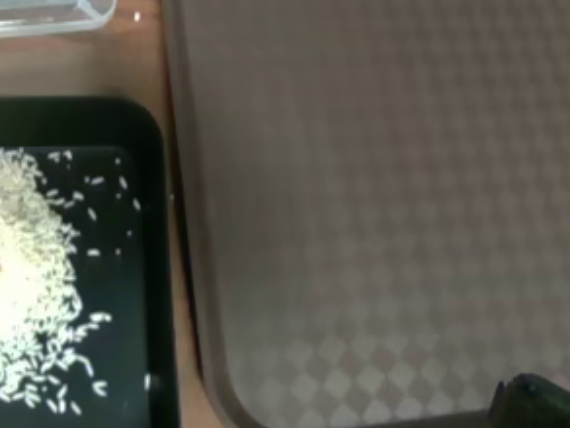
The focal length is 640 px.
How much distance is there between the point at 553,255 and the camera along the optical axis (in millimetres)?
388

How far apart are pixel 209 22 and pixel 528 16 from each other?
217mm

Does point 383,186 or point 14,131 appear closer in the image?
point 14,131

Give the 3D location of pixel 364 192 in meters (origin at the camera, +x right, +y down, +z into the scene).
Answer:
(0.043, -0.013, 0.368)

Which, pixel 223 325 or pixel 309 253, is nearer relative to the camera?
pixel 223 325

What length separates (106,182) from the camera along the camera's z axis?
0.329 m

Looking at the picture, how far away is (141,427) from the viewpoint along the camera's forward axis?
299mm

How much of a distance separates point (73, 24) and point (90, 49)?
0.017 m

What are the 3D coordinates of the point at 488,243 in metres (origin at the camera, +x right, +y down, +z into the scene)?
(0.114, 0.016, 0.379)

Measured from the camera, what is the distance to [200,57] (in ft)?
1.199

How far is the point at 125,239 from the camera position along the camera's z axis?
0.323 metres

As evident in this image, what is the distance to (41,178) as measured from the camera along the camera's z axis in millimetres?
319

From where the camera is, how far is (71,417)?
29.1cm

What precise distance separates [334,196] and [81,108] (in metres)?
0.147

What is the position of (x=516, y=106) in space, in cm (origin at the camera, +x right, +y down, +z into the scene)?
(14.2, -6.8, 41.5)

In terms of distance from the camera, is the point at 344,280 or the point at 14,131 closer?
the point at 14,131

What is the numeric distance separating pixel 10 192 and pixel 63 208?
2.8 cm

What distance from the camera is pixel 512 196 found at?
393 mm

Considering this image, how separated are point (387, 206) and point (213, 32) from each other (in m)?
0.144

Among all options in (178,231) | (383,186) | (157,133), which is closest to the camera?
(157,133)

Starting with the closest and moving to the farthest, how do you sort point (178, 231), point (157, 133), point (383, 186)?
1. point (157, 133)
2. point (178, 231)
3. point (383, 186)

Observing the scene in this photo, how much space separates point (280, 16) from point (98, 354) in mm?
227

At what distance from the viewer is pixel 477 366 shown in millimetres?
354
